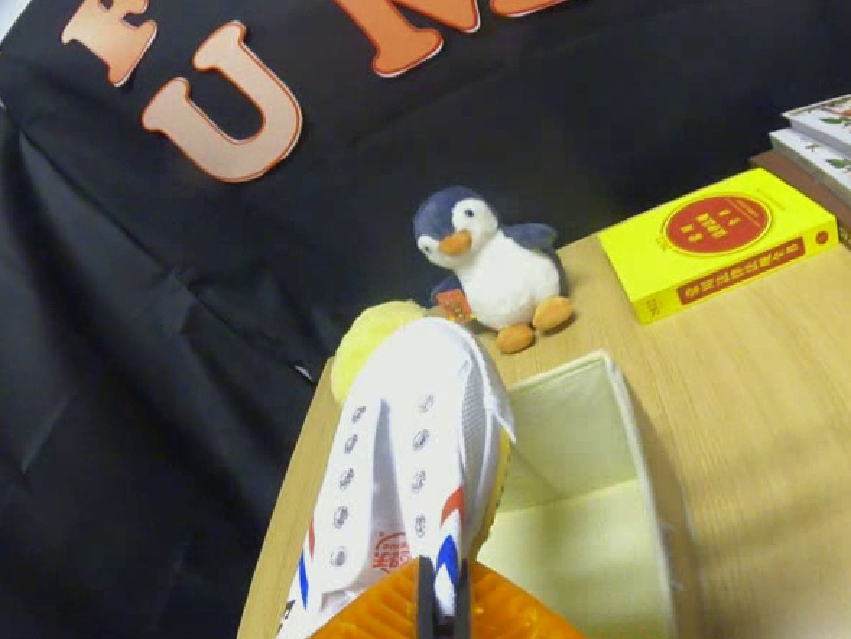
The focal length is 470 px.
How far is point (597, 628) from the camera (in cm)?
28.4
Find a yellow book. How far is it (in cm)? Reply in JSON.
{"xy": [718, 240], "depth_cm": 44.9}
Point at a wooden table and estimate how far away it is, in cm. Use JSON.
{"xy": [831, 522], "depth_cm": 23.0}
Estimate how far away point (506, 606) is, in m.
0.108
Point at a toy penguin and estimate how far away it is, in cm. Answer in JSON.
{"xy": [494, 262], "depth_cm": 54.0}
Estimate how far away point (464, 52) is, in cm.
55.1
